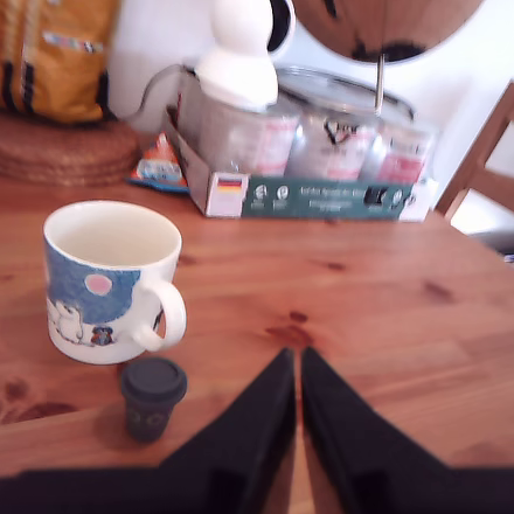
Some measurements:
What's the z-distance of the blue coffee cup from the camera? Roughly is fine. Roughly 31 cm
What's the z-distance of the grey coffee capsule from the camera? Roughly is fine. Roughly 28 cm
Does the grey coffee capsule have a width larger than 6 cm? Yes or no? No
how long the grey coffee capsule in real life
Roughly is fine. Roughly 5 cm
